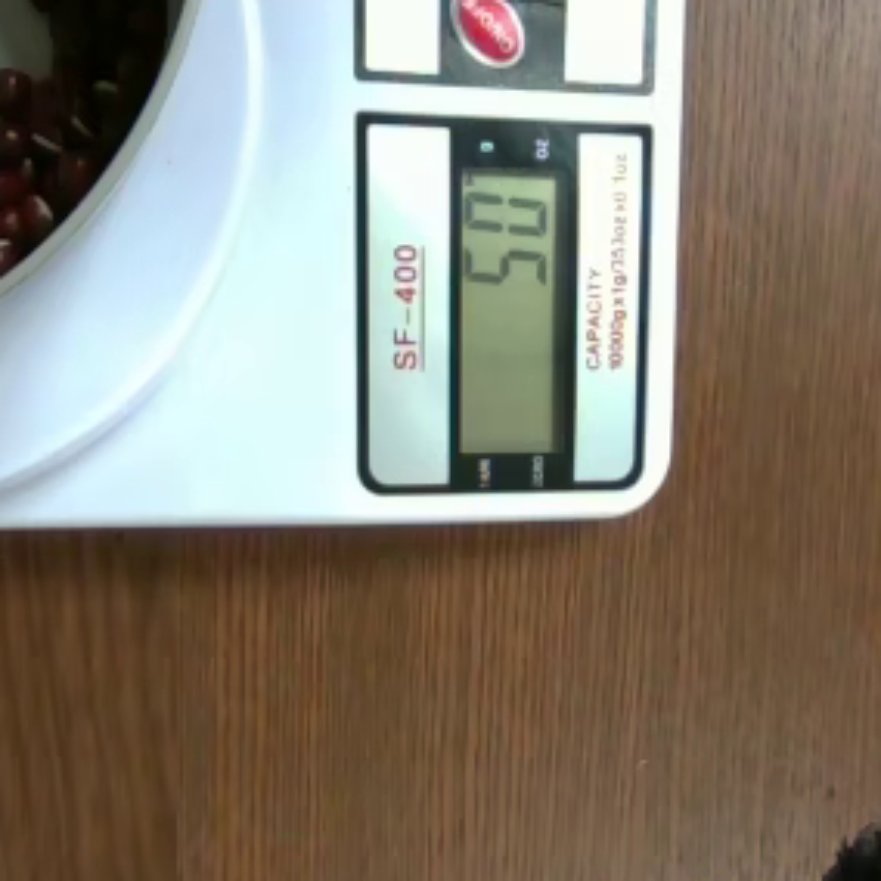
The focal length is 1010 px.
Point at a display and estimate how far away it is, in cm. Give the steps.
Location: (510, 268)
Edges: (510, 172), (510, 454)
Size in pixels = 454 - 172 = 282 px
Physical size ~ 5.2 cm
Depth = focal length * physical size / size in pixels = 1010 * 5.2 / 282 = 18.6 cm
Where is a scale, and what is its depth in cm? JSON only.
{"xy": [336, 330], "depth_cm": 18.4}
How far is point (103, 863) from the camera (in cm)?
21.8
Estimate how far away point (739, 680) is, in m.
0.220
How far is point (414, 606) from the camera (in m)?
0.214
